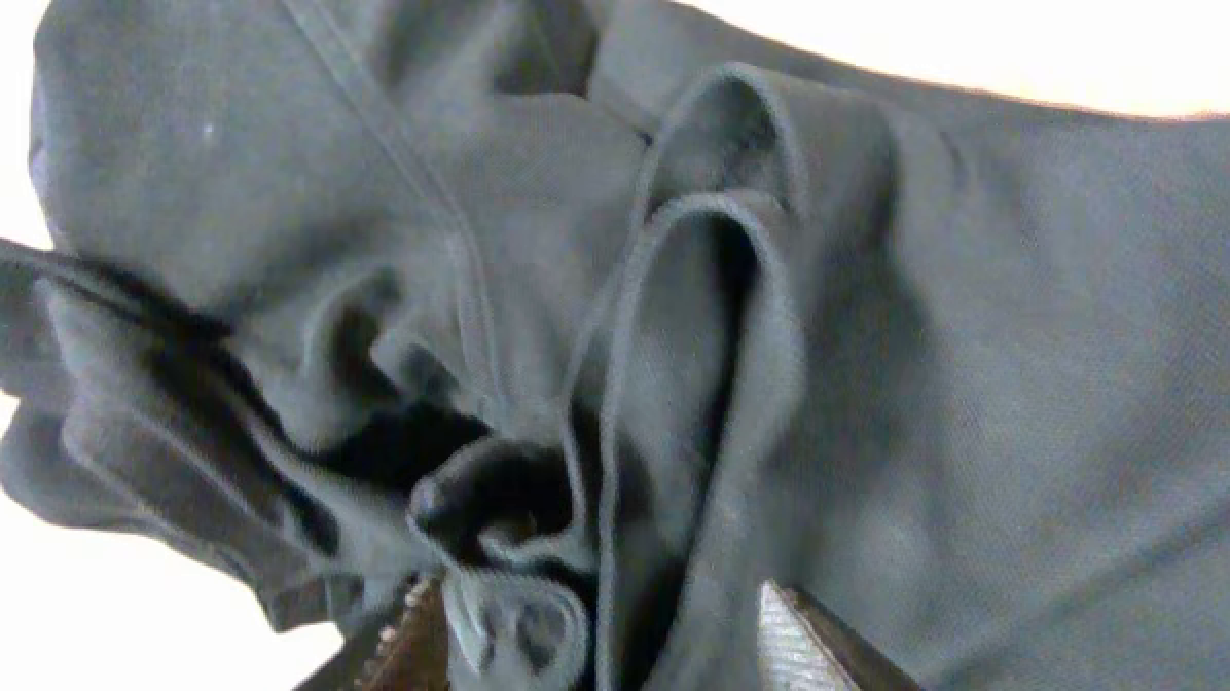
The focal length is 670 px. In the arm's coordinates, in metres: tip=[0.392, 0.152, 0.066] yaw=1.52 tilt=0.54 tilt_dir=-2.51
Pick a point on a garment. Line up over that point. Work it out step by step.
Garment: pixel (595, 309)
Spot straight below the gripper: (679, 552)
Error right in the image ≈ -0.023 m
Error up in the image ≈ 0.047 m
Image right, in the arm's axes = (cos(yaw), sin(yaw)) = (cos(1.52), sin(1.52)) = (0.051, 0.999)
Image up, in the arm's axes = (-sin(yaw), cos(yaw)) = (-0.999, 0.051)
Move = error right × image right + error up × image up = -0.023 × (0.051, 0.999) + 0.047 × (-0.999, 0.051) = (-0.048, -0.021) m
Target = tip + move = (0.392, 0.152) + (-0.048, -0.021) = (0.344, 0.131) m
Distance to move = √((-0.048)² + (-0.021)²) = 0.052 m
Already lined up (within 0.02 m)? 0.052 ≥ 0.02, so no
